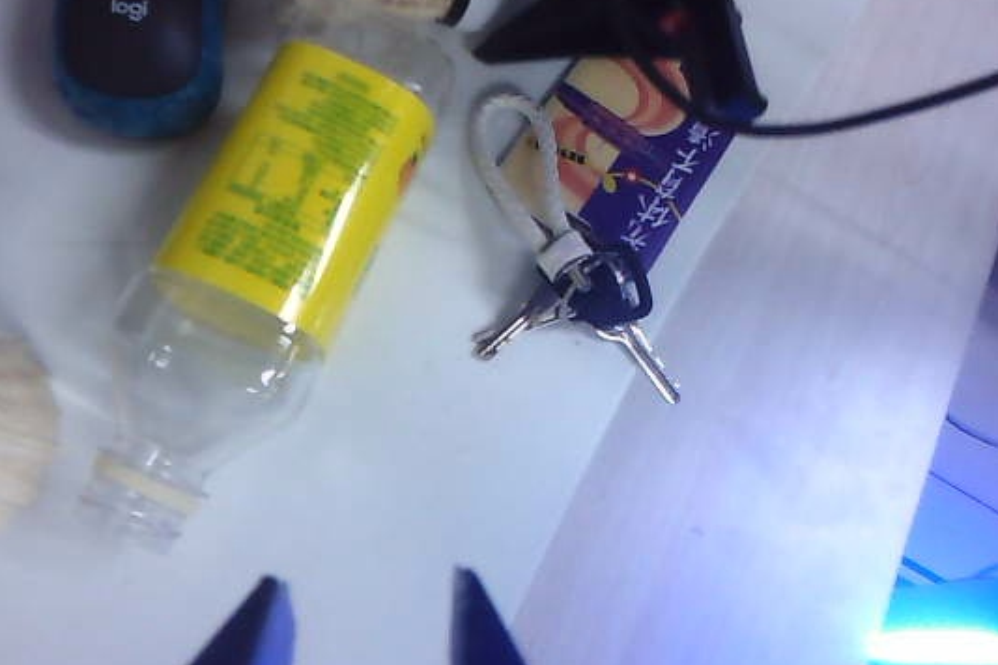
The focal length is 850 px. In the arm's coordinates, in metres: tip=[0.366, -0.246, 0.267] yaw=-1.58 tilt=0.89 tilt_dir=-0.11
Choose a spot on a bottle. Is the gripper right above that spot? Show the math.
Bottle: pixel (227, 325)
Going straight down, the gripper lands at: (348, 596)
Error right in the picture ≈ -0.039 m
Error up in the picture ≈ 0.068 m
Picture right, in the arm's axes = (cos(yaw), sin(yaw)) = (cos(-1.58), sin(-1.58)) = (-0.009, -1.000)
Picture up, in the arm's axes = (-sin(yaw), cos(yaw)) = (1.000, -0.009)
Move = error right × picture right + error up × picture up = -0.039 × (-0.009, -1.000) + 0.068 × (1.000, -0.009) = (0.068, 0.038) m
Target = tip + move = (0.366, -0.246) + (0.068, 0.038) = (0.434, -0.208) m
Distance to move = √(0.068² + 0.038²) = 0.078 m
Lined up (within 0.02 m)? 0.078 ≥ 0.02, so no
